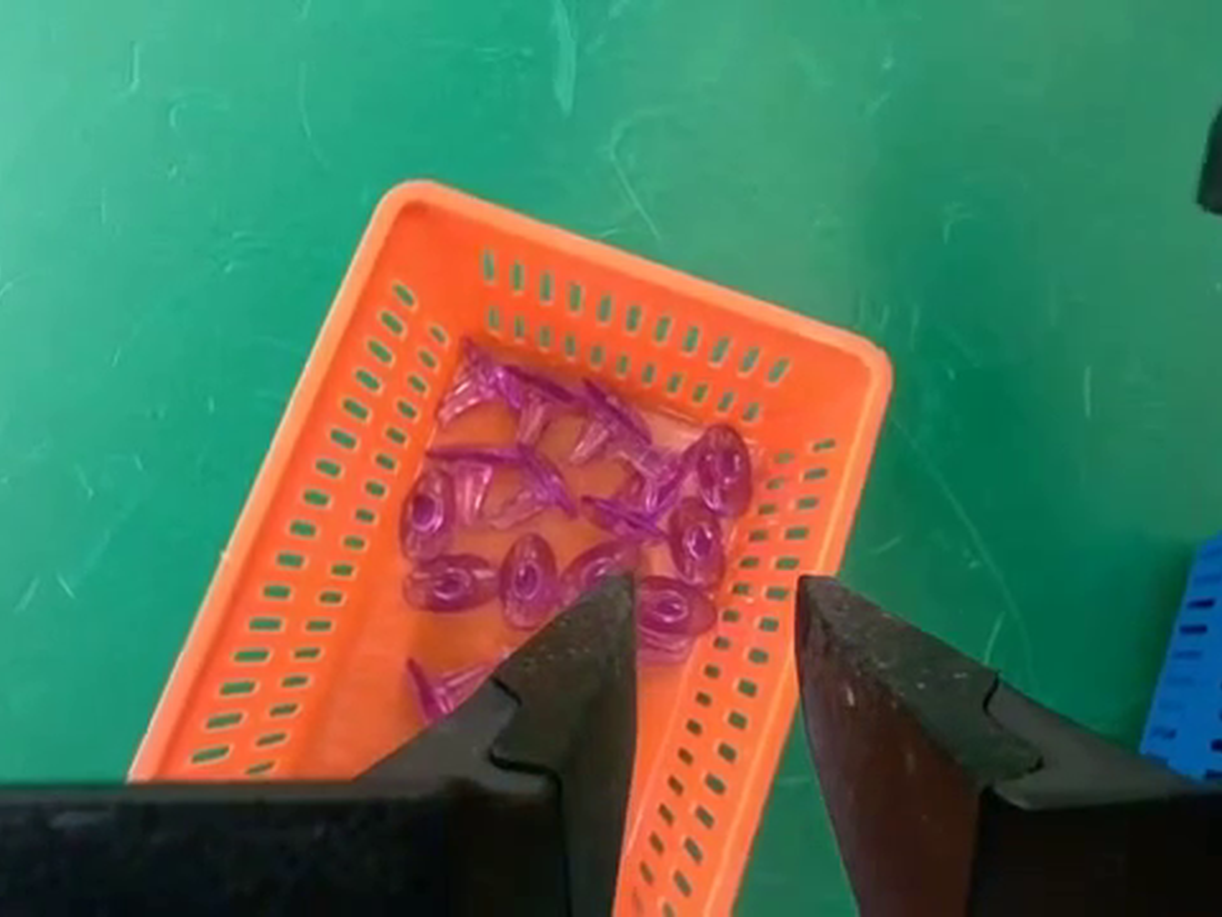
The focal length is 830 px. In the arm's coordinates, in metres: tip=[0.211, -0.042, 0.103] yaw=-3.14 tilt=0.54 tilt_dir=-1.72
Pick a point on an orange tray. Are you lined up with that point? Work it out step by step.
Orange tray: at (288, 704)
Spot straight below the gripper: (645, 614)
Error right in the image ~ -0.086 m
Error up in the image ~ -0.021 m
Image right, in the arm's axes = (cos(yaw), sin(yaw)) = (cos(-3.14), sin(-3.14)) = (-1.000, -0.002)
Image up, in the arm's axes = (-sin(yaw), cos(yaw)) = (0.002, -1.000)
Move = error right * image right + error up * image up = -0.086 * (-1.000, -0.002) + (-0.021) * (0.002, -1.000) = (0.086, 0.021) m
Target = tip + move = (0.211, -0.042) + (0.086, 0.021) = (0.297, -0.021) m
Length of the move = sqrt(0.086**2 + 0.021**2) = 0.089 m
Lined up (within 0.02 m)? 0.089 >= 0.02, so no
